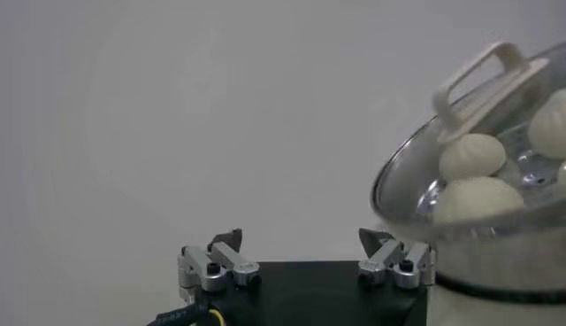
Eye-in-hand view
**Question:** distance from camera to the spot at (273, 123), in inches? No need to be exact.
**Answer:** The spot at (273, 123) sits about 23in away.

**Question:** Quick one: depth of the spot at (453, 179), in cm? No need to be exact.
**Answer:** 35cm from the camera.

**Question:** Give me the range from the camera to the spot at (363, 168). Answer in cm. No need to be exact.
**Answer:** The camera is 61cm from the spot at (363, 168).

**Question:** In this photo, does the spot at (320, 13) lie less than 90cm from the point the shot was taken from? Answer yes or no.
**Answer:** Yes.

